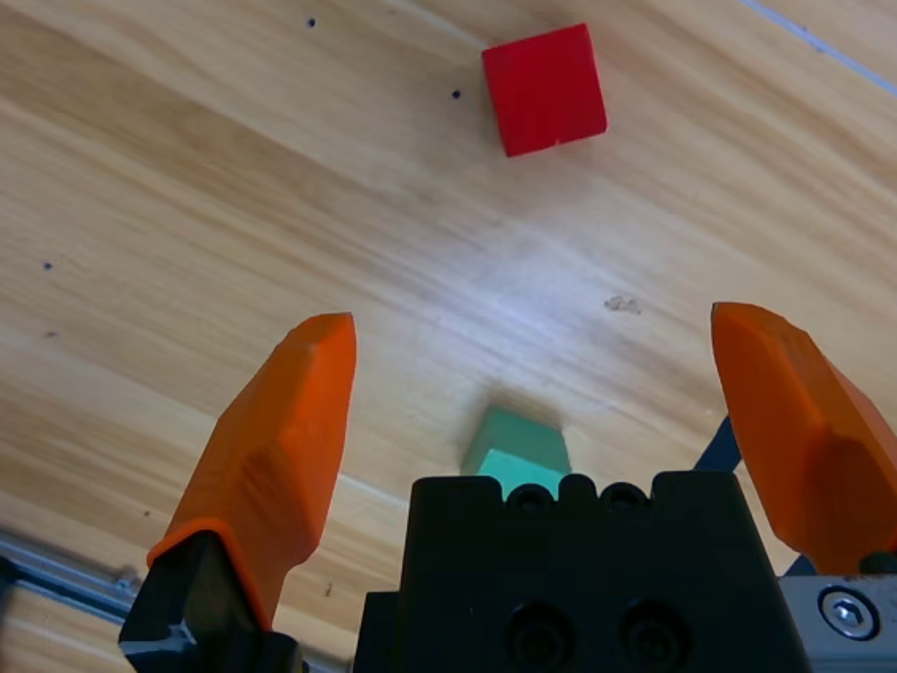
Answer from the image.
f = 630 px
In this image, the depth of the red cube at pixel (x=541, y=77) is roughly twenty-three centimetres.
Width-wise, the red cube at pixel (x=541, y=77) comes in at four centimetres.
